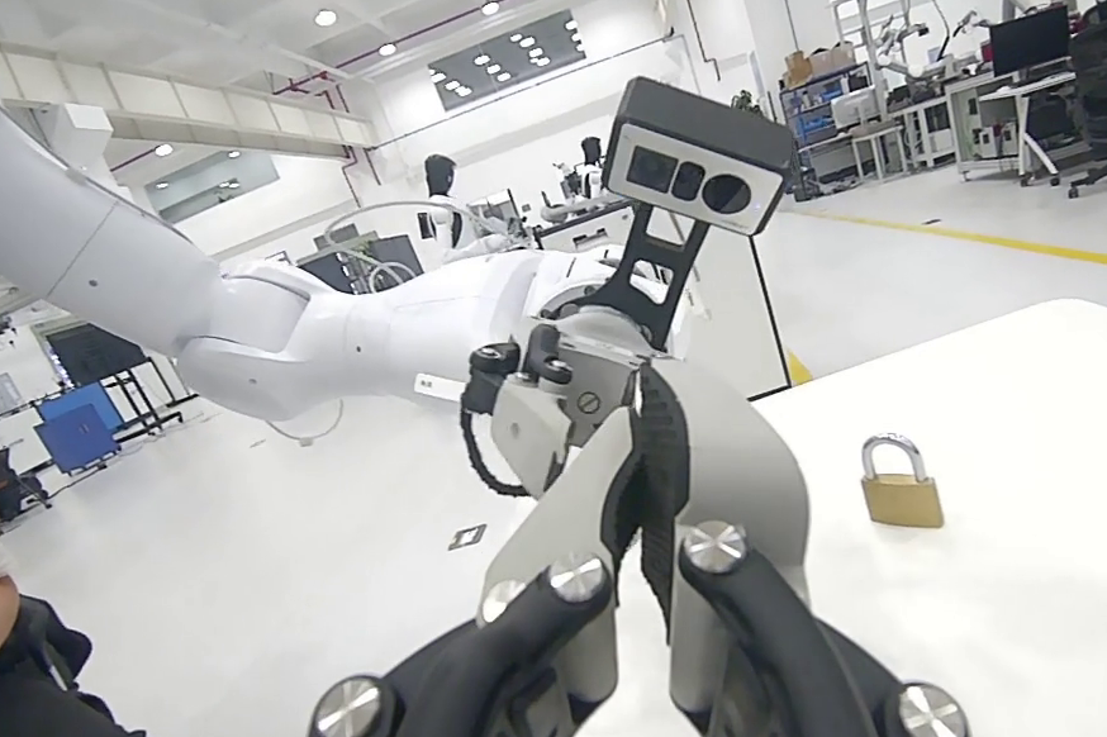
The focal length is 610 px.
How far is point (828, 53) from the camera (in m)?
5.488
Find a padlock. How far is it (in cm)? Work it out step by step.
Pixel: (901, 484)
Edge pixels: (863, 492), (928, 476)
Apparent size = √((928 - 863)² + (492 - 476)²) = 67 px
Actual size ≈ 4.1 cm
Distance from the camera = focal length × actual size / apparent size = 610 × 4.1 / 67 = 37.3 cm
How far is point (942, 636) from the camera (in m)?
0.296
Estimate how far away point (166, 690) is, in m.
2.154
